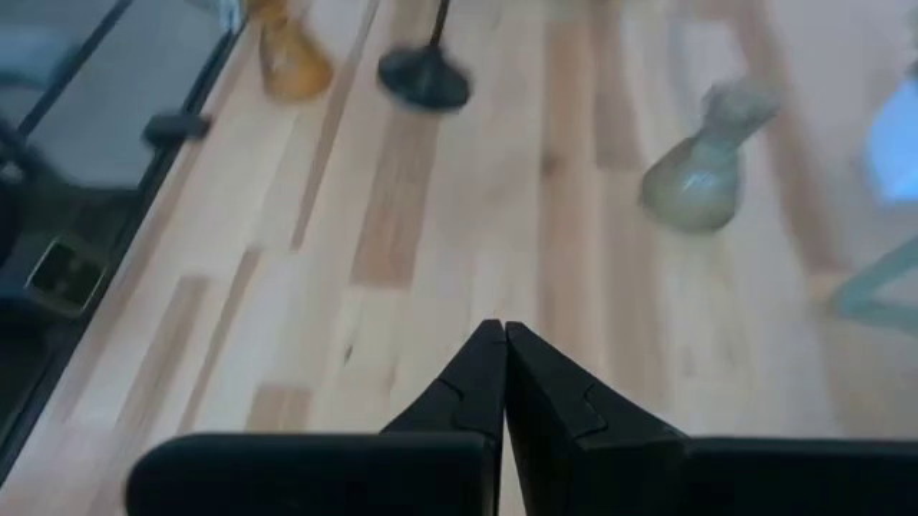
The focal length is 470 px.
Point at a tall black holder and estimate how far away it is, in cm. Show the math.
Pixel: (425, 80)
Edges: (377, 72), (444, 56)
Span in the image = √((444 - 377)² + (72 - 56)²) = 69 px
Actual span ≈ 6.5 cm
Distance from the camera = focal length × actual span / span in the image = 470 × 6.5 / 69 = 44.3 cm
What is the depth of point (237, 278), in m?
0.342
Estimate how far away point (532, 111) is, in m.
0.401
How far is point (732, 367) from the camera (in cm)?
28.2
